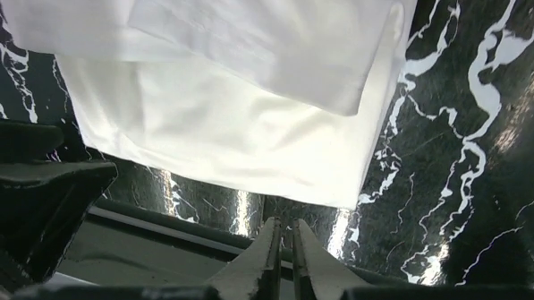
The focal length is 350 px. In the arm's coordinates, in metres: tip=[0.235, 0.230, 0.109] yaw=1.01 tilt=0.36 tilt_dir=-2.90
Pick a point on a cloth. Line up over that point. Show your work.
Cloth: pixel (152, 49)
Going straight down, the gripper lands at: (324, 131)
Error right in the picture ≈ -0.096 m
Error up in the picture ≈ 0.050 m
Picture right, in the arm's axes = (cos(yaw), sin(yaw)) = (cos(1.01), sin(1.01)) = (0.532, 0.847)
Picture up, in the arm's axes = (-sin(yaw), cos(yaw)) = (-0.847, 0.532)
Move = error right × picture right + error up × picture up = -0.096 × (0.532, 0.847) + 0.050 × (-0.847, 0.532) = (-0.093, -0.055) m
New position = tip + move = (0.235, 0.230) + (-0.093, -0.055) = (0.142, 0.175) m
Length of the move = √((-0.093)² + (-0.055)²) = 0.108 m
Lined up before moving (within 0.02 m)? 0.108 ≥ 0.02, so no
